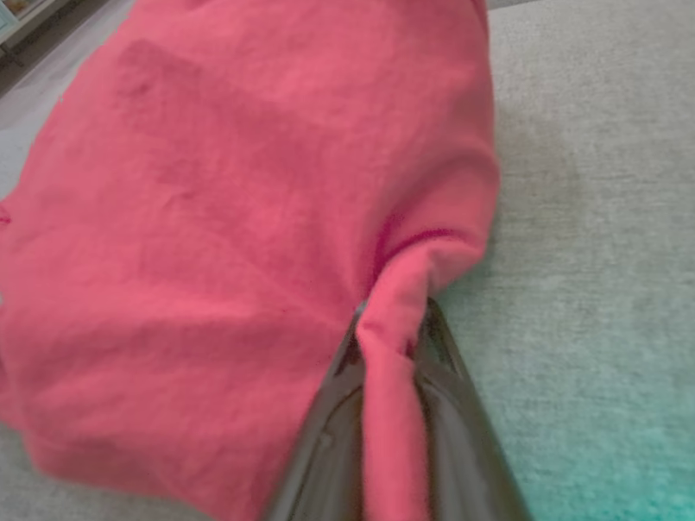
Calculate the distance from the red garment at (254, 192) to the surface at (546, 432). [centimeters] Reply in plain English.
Looks like 8.1 cm.

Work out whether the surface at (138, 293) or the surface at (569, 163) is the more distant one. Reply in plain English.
It would be the surface at (569, 163).

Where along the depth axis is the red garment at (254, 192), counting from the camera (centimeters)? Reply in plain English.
Its depth is about 10.1 cm.

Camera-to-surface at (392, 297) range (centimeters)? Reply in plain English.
Looks like 8.3 cm.

